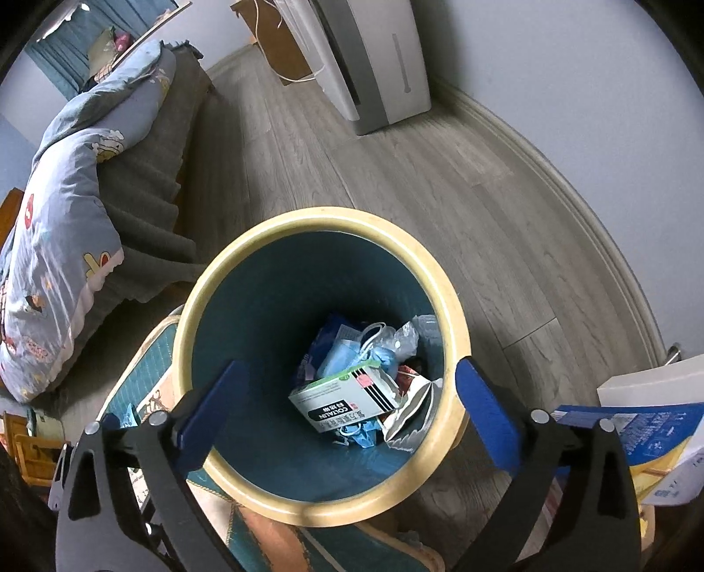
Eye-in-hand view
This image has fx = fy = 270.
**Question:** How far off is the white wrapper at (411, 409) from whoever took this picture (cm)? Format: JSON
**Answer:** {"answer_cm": 29.1}

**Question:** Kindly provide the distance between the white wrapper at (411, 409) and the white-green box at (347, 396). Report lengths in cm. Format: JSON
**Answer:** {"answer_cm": 7.8}

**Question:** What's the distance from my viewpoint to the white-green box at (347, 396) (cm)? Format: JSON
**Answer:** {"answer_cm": 30.3}

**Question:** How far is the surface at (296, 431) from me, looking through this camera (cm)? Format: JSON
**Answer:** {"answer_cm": 30.5}

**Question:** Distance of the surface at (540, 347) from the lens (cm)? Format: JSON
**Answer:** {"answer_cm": 35.0}

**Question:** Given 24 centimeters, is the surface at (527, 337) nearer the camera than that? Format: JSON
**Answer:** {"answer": false}

